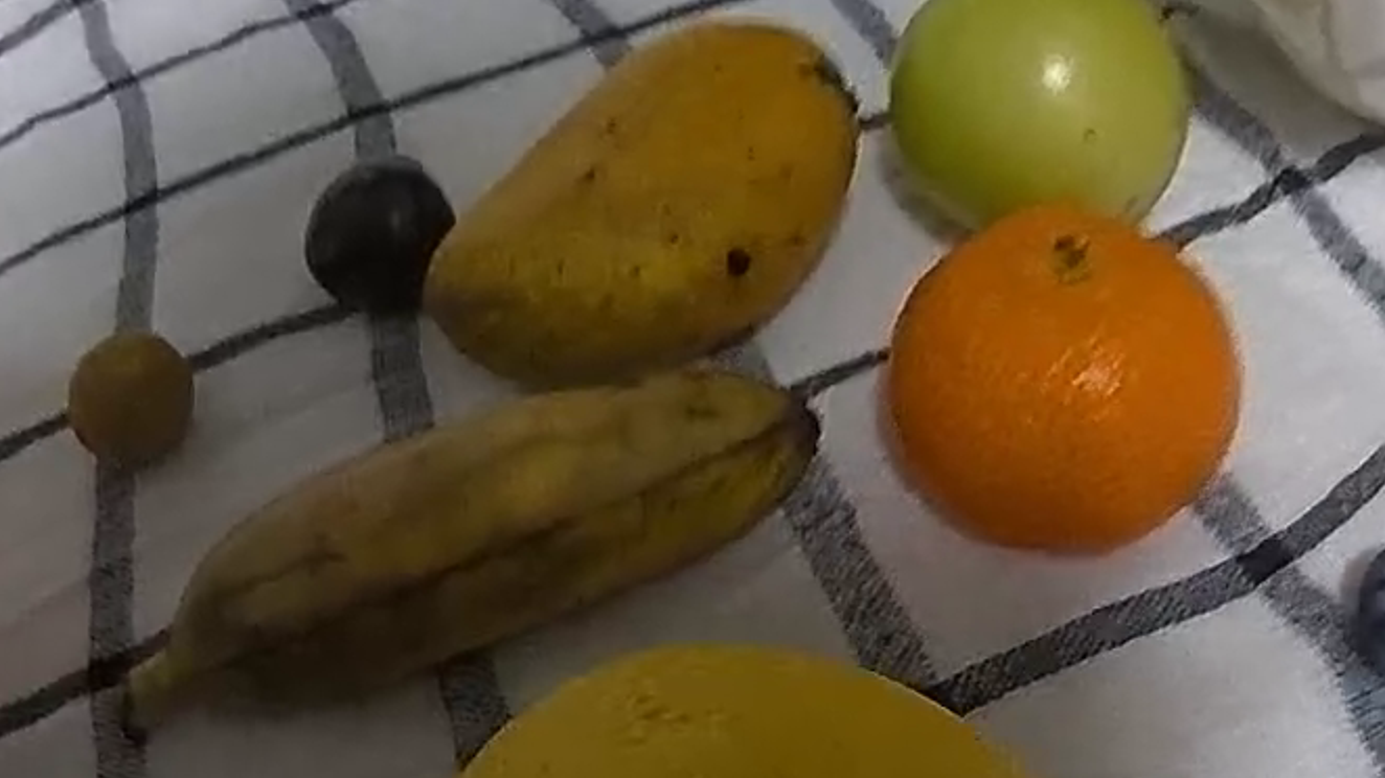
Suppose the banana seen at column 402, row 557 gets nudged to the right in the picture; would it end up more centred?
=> Yes
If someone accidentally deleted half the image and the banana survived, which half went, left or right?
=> Right
